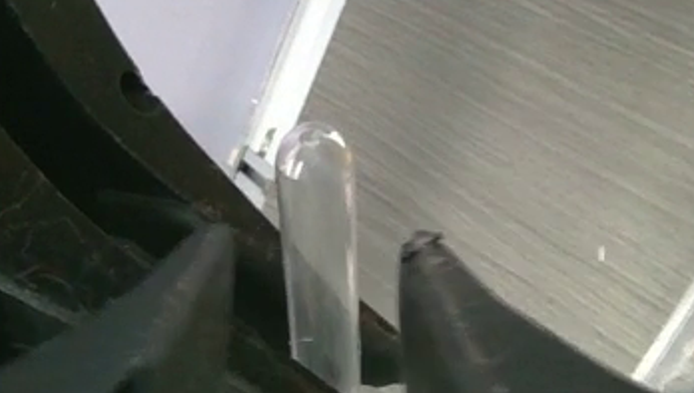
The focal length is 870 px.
Estimate the distance from the camera to the point at (244, 0).
=> Its depth is about 57.8 centimeters.
Is the point at (26, 336) nearer the camera than the point at (126, 28) is?
=> yes
does the point at (533, 360) sit further than 18 centimeters away from the lens
=> no
